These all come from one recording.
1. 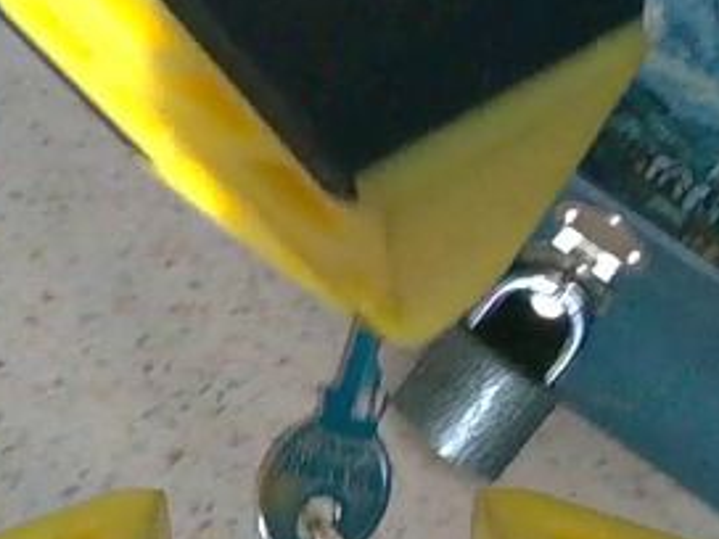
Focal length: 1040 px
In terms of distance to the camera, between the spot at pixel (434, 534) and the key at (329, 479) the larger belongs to the spot at pixel (434, 534).
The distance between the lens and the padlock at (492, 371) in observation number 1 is 24.9 centimetres.
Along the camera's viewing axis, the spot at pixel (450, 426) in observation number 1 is 25.2 centimetres out.
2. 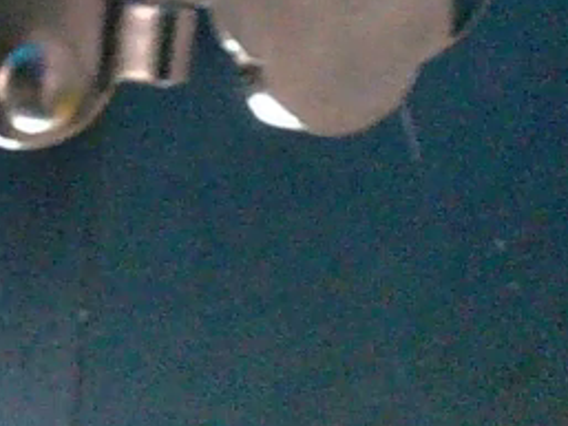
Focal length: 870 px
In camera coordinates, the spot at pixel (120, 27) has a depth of 6.1 centimetres.
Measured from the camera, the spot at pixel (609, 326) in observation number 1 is 24.8 centimetres away.
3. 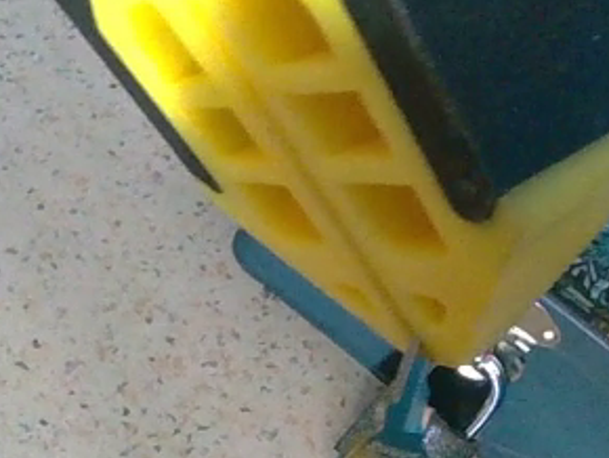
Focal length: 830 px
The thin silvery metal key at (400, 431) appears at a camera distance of 9.7 centimetres.
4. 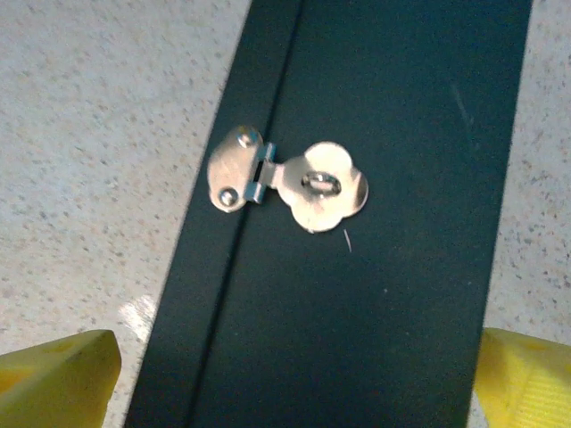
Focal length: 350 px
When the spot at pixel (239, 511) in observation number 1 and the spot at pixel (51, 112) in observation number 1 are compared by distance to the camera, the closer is the spot at pixel (239, 511) in observation number 1.
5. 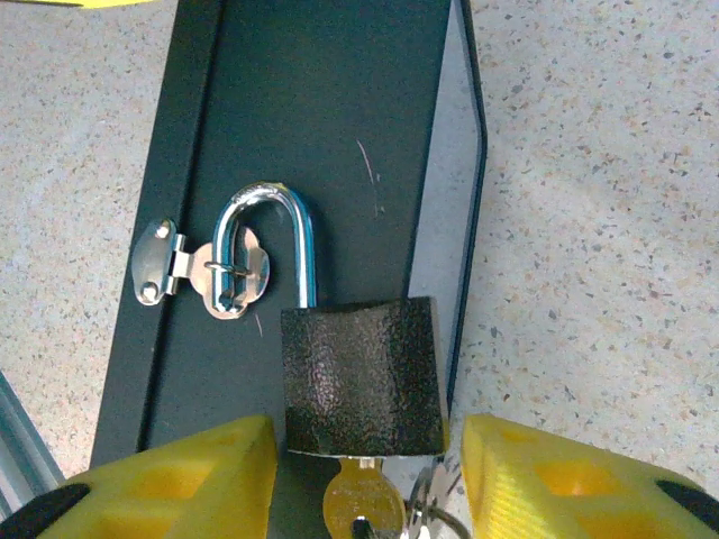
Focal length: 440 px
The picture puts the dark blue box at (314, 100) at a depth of 10.6 centimetres.
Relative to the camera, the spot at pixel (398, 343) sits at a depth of 8.1 centimetres.
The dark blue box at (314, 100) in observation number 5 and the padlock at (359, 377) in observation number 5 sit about 6.6 centimetres from each other.
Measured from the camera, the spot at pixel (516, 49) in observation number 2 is 7.7 centimetres away.
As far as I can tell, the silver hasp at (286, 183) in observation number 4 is 8.7 centimetres from the camera.
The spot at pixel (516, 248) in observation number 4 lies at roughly 19.4 centimetres from the camera.
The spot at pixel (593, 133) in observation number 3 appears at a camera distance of 7.4 centimetres.
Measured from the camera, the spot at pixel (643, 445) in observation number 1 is 27.5 centimetres away.
